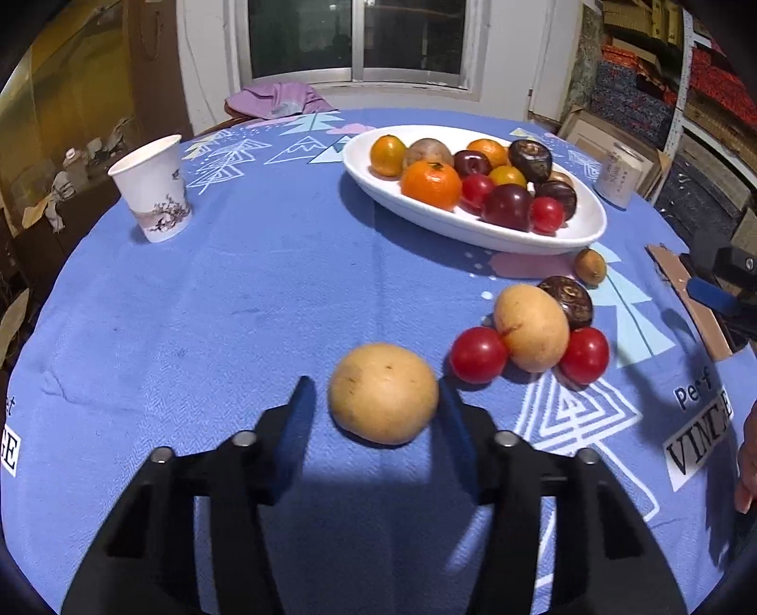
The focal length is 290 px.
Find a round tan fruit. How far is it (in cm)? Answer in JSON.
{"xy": [383, 393], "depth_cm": 9.9}
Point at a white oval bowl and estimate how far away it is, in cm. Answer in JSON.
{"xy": [474, 232], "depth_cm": 16.1}
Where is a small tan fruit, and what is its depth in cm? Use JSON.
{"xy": [589, 267], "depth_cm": 17.2}
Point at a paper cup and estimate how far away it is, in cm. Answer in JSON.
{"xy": [154, 189], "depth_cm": 17.3}
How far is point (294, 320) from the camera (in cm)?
15.5
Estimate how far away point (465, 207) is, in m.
0.223
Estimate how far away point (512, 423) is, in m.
0.121
